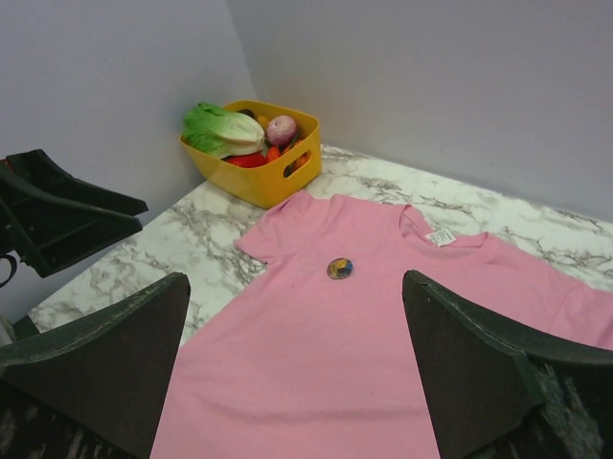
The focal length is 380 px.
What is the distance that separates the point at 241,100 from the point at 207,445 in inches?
29.49

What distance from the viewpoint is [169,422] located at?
50.4 cm

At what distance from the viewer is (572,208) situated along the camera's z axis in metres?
0.626

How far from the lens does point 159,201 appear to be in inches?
34.96

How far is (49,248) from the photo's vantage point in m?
0.307

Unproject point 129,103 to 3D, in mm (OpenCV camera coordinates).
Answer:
(-369, -264, 767)

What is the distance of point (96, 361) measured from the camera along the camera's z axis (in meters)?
0.085

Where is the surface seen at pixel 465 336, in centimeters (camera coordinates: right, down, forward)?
(3.7, 2.5, 8.9)

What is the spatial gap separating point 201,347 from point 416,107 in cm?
56.8

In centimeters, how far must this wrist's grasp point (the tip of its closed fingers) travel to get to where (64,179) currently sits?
35.1

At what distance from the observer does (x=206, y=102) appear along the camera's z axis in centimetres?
89.6

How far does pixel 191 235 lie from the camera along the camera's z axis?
78.2cm

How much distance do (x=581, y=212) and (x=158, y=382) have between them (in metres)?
0.712

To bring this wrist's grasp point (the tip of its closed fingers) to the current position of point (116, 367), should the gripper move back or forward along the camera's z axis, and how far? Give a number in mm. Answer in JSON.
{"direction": "back", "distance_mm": 56}

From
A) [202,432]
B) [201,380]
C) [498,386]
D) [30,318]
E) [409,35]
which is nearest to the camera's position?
[498,386]

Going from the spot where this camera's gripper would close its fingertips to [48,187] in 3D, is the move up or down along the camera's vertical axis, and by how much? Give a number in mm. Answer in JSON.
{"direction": "up", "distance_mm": 64}

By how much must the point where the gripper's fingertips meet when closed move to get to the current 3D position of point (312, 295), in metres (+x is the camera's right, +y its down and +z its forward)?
(0.012, 0.084, 0.458)

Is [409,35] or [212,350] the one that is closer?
[212,350]

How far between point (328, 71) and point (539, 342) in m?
0.800

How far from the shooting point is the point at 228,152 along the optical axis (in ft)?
2.696

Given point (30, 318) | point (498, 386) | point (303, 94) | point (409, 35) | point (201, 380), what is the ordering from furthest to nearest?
1. point (303, 94)
2. point (30, 318)
3. point (409, 35)
4. point (201, 380)
5. point (498, 386)

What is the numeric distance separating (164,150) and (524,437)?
35.39 inches

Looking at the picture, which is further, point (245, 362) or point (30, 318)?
point (30, 318)

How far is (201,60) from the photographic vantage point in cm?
85.2

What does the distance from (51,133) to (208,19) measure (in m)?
0.411

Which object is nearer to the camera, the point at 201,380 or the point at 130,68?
the point at 201,380

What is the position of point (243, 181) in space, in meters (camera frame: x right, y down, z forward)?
(-0.133, -0.103, 0.768)
